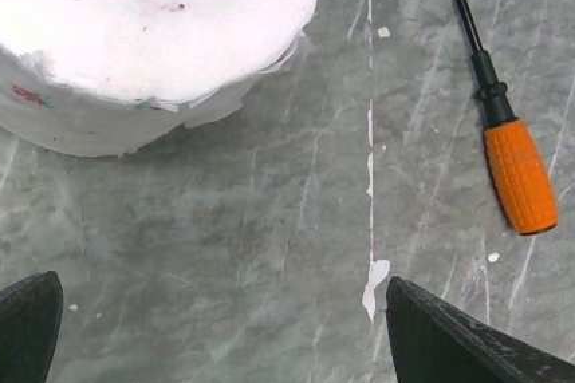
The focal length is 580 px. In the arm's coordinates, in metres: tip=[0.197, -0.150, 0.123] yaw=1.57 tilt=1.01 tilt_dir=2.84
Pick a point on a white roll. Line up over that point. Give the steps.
White roll: at (121, 3)
Going straight down, the gripper lands at: (122, 271)
Error right in the picture ≈ -0.028 m
Error up in the picture ≈ 0.069 m
Picture right, in the arm's axes = (cos(yaw), sin(yaw)) = (cos(1.57), sin(1.57)) = (0.001, 1.000)
Picture up, in the arm's axes = (-sin(yaw), cos(yaw)) = (-1.000, 0.001)
Move = error right * picture right + error up * picture up = -0.028 * (0.001, 1.000) + 0.069 * (-1.000, 0.001) = (-0.069, -0.028) m
New position = tip + move = (0.197, -0.150) + (-0.069, -0.028) = (0.128, -0.178) m
Distance to move = sqrt((-0.069)^2 + (-0.028)^2) = 0.074 m
Lined up before moving (within 0.02 m)? 0.074 >= 0.02, so no
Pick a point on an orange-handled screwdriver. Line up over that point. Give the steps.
Orange-handled screwdriver: at (518, 164)
Going straight down, the gripper lands at: (122, 271)
Error right in the picture ≈ 0.209 m
Error up in the picture ≈ 0.058 m
Picture right, in the arm's axes = (cos(yaw), sin(yaw)) = (cos(1.57), sin(1.57)) = (0.001, 1.000)
Picture up, in the arm's axes = (-sin(yaw), cos(yaw)) = (-1.000, 0.001)
Move = error right * picture right + error up * picture up = 0.209 * (0.001, 1.000) + 0.058 * (-1.000, 0.001) = (-0.058, 0.209) m
New position = tip + move = (0.197, -0.150) + (-0.058, 0.209) = (0.139, 0.059) m
Distance to move = sqrt((-0.058)^2 + 0.209^2) = 0.217 m
Lined up before moving (within 0.02 m)? 0.217 >= 0.02, so no
